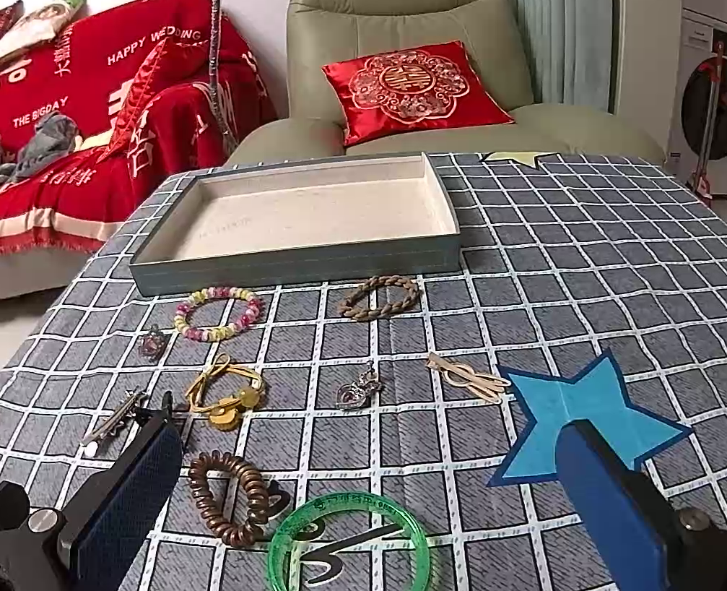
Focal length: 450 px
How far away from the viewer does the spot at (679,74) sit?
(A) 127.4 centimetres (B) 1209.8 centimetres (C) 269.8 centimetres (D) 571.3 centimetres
A
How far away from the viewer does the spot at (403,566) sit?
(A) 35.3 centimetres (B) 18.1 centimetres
B
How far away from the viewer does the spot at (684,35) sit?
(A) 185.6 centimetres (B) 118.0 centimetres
B
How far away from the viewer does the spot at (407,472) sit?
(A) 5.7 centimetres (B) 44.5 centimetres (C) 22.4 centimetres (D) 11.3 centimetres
C
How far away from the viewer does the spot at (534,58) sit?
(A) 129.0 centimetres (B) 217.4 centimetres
A
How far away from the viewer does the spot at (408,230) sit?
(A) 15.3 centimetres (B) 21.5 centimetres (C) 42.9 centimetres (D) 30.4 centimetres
C
